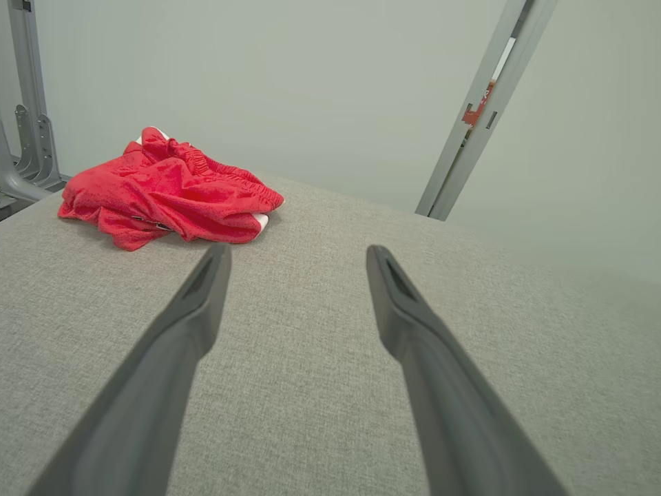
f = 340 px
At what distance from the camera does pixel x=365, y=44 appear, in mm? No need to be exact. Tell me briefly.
It's roughly 640 millimeters from the lens.
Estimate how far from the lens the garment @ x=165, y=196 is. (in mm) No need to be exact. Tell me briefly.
Roughly 278 millimeters.
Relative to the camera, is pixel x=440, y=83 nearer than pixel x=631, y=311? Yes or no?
no
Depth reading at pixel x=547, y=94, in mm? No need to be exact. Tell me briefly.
It's about 675 millimeters away.
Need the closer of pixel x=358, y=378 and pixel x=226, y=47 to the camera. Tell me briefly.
Pixel x=358, y=378 is nearer the lens.
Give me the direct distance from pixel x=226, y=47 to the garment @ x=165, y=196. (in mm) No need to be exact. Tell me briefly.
Roughly 530 millimeters in a straight line.
